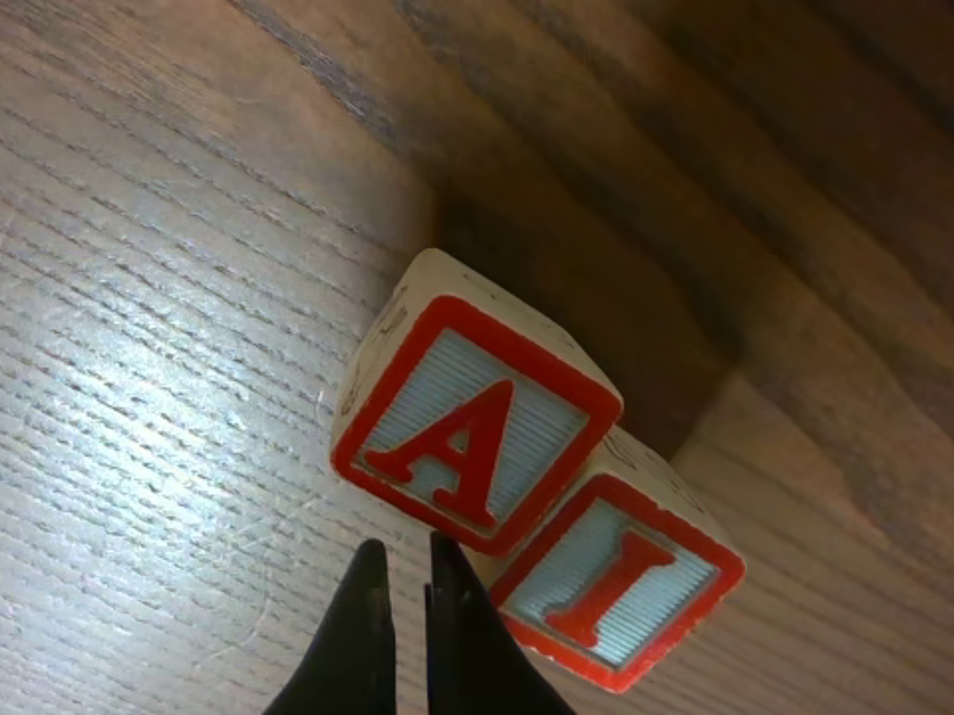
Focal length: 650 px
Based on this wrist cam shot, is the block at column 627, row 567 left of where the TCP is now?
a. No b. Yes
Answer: a
